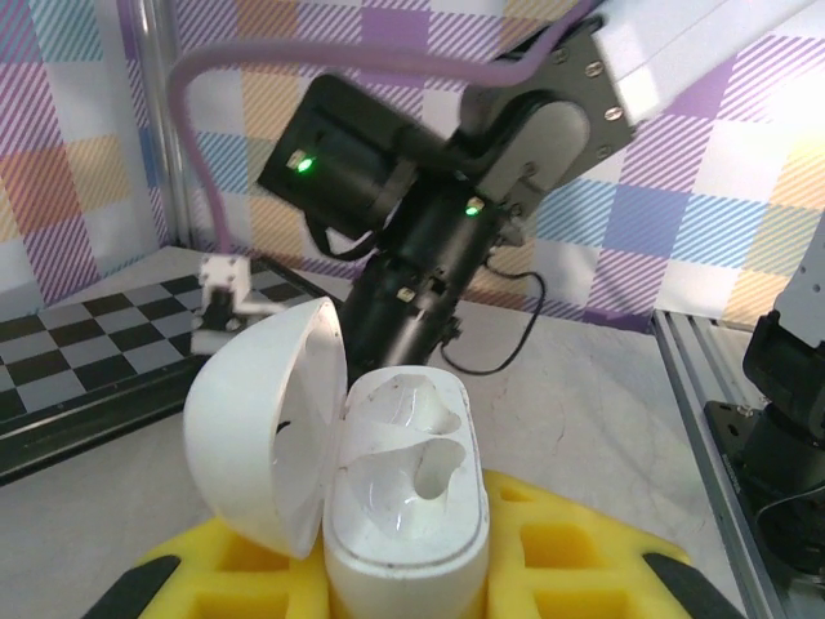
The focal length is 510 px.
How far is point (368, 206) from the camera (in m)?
0.245
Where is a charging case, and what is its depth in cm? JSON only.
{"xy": [406, 484], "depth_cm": 6.6}
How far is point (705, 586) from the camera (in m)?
0.055
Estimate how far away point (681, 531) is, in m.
0.371
